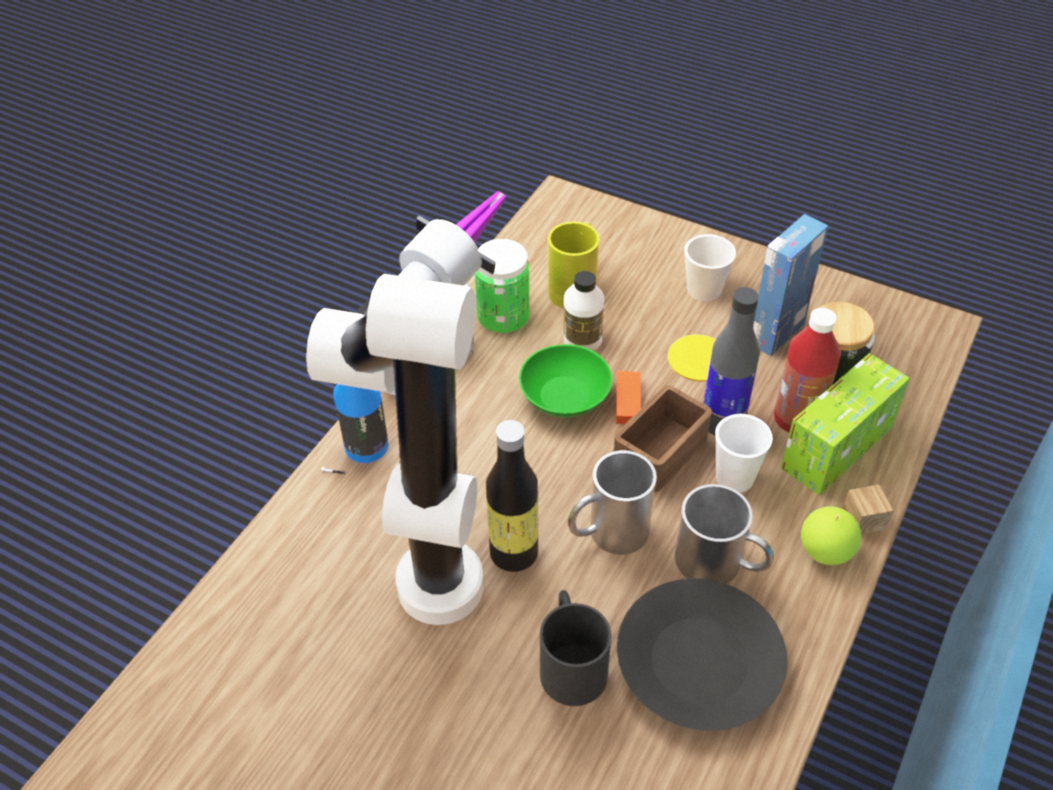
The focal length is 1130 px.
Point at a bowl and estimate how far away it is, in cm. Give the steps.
Location: (565, 380)
Endpoints: (519, 380), (612, 380)
Apparent span = 612 - 519 = 93 px
Actual span ≈ 12.7 cm
Distance from the camera = focal length * actual span / apparent span = 1130 * 12.7 / 93 = 154.3 cm
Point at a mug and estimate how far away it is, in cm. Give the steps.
Location: (574, 645)
Endpoints: (569, 705), (578, 603)
Apparent span = sqrt((578 - 569)^2 + (705 - 603)^2) = 102 px
Actual span ≈ 11.1 cm
Distance from the camera = focal length * actual span / apparent span = 1130 * 11.1 / 102 = 123.0 cm
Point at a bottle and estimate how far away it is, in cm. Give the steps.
Location: (734, 361)
Endpoints: (711, 357), (757, 365)
Apparent span = sqrt((757 - 711)^2 + (365 - 357)^2) = 47 px
Actual span ≈ 5.7 cm
Distance from the camera = focal length * actual span / apparent span = 1130 * 5.7 / 47 = 137.0 cm
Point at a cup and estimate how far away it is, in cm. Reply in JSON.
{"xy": [744, 442], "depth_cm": 145.1}
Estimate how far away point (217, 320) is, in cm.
271.0
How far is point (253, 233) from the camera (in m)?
2.924
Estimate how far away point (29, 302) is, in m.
2.759
